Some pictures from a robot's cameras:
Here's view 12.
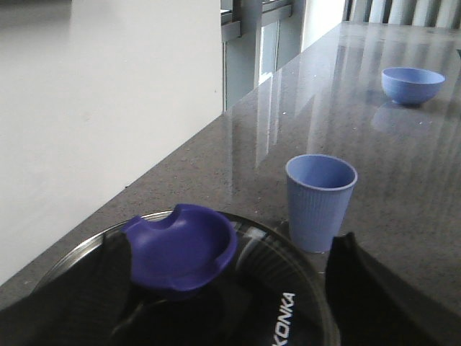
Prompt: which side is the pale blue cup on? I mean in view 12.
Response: Right.

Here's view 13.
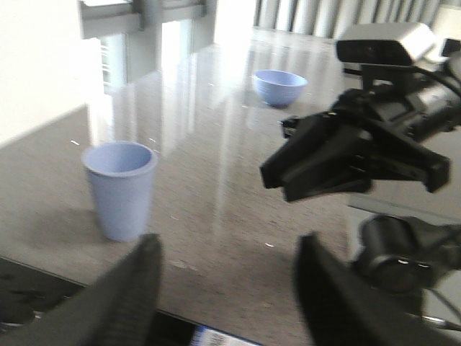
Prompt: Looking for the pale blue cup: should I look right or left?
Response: Left.

